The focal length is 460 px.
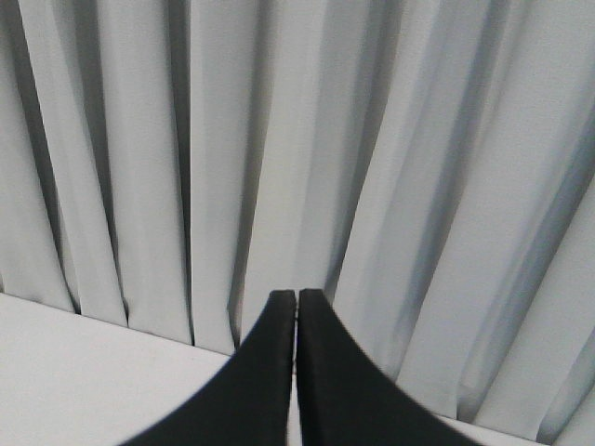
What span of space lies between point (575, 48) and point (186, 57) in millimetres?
401

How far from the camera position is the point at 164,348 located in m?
0.76

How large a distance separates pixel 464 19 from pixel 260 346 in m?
0.45

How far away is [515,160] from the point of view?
0.48m

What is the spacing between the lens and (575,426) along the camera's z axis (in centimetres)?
64.9

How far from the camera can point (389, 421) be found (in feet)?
0.20

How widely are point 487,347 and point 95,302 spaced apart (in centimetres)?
62.0

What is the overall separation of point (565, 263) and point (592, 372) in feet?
0.60

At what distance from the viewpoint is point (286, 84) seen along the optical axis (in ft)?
1.63

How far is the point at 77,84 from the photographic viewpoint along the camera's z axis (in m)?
0.56

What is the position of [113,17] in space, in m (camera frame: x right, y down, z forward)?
(-0.195, -0.210, 0.497)

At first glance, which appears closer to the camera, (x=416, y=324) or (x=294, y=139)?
(x=294, y=139)

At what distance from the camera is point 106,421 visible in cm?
63.8

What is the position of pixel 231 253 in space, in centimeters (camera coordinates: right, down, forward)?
(-9.0, 5.8, 64.7)

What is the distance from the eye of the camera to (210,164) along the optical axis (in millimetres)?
566

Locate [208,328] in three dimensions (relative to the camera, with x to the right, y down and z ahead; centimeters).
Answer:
(-13.7, 18.5, 73.3)

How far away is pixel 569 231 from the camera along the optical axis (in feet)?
1.69

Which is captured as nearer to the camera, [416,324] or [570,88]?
[570,88]

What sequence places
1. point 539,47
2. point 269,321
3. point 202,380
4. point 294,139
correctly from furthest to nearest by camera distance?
point 202,380 > point 294,139 > point 539,47 > point 269,321

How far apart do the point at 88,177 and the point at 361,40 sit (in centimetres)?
40.0

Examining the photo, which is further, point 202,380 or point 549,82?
point 202,380

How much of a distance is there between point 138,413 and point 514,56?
2.127 ft

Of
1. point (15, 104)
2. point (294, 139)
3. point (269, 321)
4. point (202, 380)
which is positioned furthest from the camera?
point (202, 380)
